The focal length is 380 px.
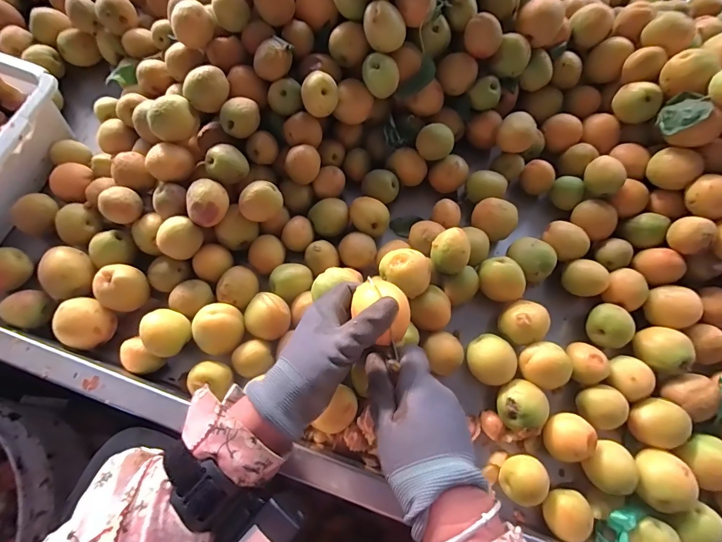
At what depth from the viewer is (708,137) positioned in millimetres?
425

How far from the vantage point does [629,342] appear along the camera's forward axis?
42.5cm

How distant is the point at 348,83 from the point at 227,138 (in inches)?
6.00

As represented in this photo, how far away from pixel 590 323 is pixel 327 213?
32.0 centimetres

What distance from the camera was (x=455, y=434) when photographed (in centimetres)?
27.0

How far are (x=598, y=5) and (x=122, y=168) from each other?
2.023 feet

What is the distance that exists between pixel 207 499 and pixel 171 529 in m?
0.03

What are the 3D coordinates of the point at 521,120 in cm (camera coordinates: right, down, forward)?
(19.3, -18.0, 45.5)

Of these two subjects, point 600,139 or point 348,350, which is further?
point 600,139

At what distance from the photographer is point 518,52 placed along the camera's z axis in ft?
1.50

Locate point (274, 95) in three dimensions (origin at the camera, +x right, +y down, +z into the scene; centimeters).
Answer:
(-9.7, -19.6, 42.6)

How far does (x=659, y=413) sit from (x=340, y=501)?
440 mm

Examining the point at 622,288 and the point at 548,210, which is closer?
the point at 622,288

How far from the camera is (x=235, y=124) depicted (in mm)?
409

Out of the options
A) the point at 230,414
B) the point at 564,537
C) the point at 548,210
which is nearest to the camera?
the point at 230,414

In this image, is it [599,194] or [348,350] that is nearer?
[348,350]

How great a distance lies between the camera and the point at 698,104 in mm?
416

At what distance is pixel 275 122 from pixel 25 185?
304 millimetres

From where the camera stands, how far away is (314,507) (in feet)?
1.90

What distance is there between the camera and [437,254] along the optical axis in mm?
398

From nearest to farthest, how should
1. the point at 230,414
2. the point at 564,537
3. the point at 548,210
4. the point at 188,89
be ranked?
the point at 230,414
the point at 564,537
the point at 188,89
the point at 548,210

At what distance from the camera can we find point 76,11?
486 mm

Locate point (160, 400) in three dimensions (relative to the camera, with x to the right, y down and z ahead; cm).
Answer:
(-19.0, 12.2, 35.9)
